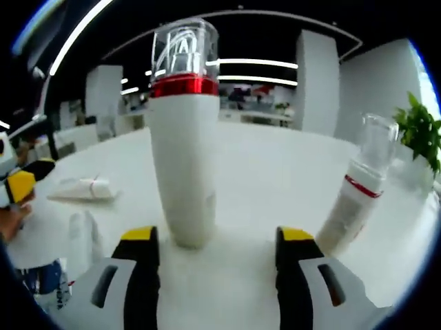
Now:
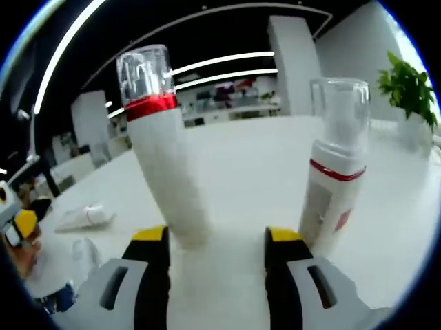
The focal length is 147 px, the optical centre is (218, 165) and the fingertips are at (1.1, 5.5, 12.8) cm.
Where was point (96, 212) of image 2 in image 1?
[101, 186]
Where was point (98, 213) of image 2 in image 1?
[103, 187]
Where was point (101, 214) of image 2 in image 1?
[106, 189]
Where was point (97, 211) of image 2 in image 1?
[102, 185]
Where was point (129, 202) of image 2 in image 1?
[137, 182]
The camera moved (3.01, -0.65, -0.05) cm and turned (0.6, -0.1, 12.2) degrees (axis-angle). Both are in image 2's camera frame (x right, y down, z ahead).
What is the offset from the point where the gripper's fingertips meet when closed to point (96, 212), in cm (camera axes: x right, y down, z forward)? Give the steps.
Match in image 1: (101, 186)
Lens distortion: too large to triangulate
Depth by eye ≈ 14.7 cm
Right of the camera ≈ -17.3 cm
Down from the camera ≈ 6.8 cm
From the fingertips = (right, down, depth) - fingertips = (-17.3, 6.8, 14.7) - (1.1, 5.5, 12.8) = (-18.4, 1.3, 1.9) cm
Between the fingers? no
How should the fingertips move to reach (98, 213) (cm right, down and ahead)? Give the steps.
Match in image 1: (103, 187)
Lens distortion: too large to triangulate
Depth by eye ≈ 14.9 cm
Right of the camera ≈ -17.0 cm
Down from the camera ≈ 6.9 cm
From the fingertips = (right, down, depth) - fingertips = (-17.0, 6.9, 14.9) - (1.1, 5.5, 12.8) = (-18.1, 1.4, 2.1) cm
Between the fingers? no
